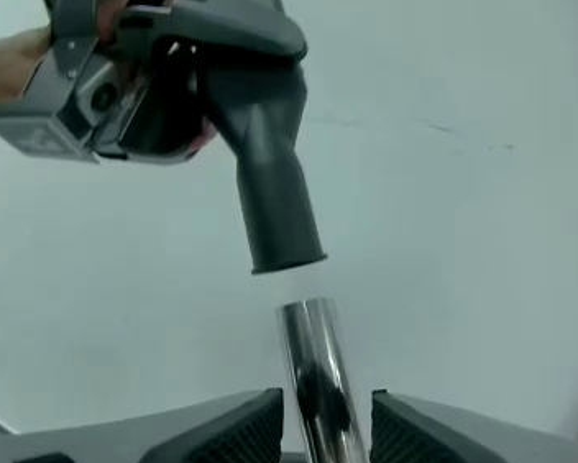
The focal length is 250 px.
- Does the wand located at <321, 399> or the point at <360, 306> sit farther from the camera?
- The point at <360, 306>
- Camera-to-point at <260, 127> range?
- About 4.5 inches
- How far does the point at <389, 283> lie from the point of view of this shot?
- About 10.2 inches
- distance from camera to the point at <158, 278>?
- About 10.7 inches
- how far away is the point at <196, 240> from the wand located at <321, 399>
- About 8.6 inches
